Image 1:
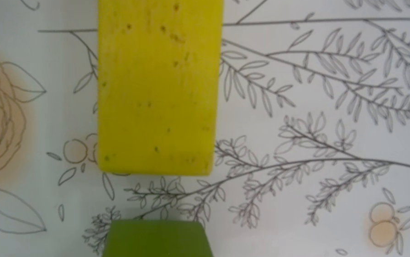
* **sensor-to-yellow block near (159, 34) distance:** 7.2 centimeters
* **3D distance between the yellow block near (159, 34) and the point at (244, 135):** 5.1 centimeters
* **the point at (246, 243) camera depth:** 11.8 centimeters
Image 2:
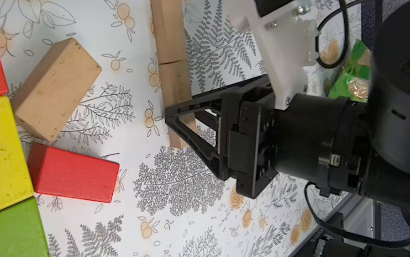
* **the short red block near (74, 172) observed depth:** 19.3 centimeters
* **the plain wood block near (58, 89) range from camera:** 18.1 centimeters
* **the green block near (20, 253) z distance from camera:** 16.8 centimeters
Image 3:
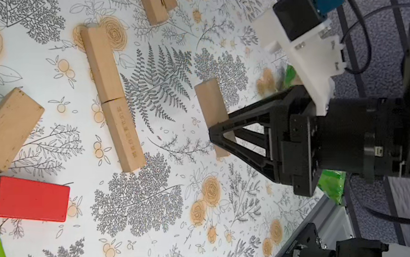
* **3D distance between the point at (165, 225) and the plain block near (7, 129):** 21.1 centimeters
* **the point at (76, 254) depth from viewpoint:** 27.2 centimeters
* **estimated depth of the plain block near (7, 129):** 21.5 centimeters
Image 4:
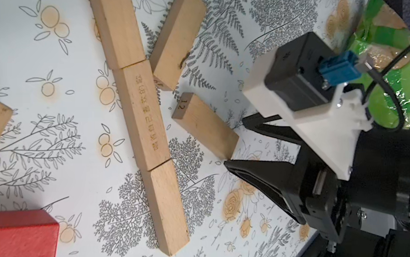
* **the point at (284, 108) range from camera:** 20.9 centimeters
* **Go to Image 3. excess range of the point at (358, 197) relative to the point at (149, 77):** 43.9 centimeters
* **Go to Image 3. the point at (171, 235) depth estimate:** 36.9 centimeters
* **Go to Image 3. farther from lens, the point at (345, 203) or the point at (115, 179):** the point at (345, 203)
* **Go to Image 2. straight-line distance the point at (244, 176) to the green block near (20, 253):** 15.4 centimeters
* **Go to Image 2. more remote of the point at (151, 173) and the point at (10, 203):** the point at (151, 173)
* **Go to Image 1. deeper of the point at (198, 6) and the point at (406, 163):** the point at (406, 163)
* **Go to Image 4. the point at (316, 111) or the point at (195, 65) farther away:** the point at (195, 65)
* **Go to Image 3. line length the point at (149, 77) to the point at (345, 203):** 65.4 centimeters
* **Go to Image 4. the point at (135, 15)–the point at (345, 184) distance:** 19.0 centimeters
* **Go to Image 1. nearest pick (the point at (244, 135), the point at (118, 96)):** the point at (118, 96)
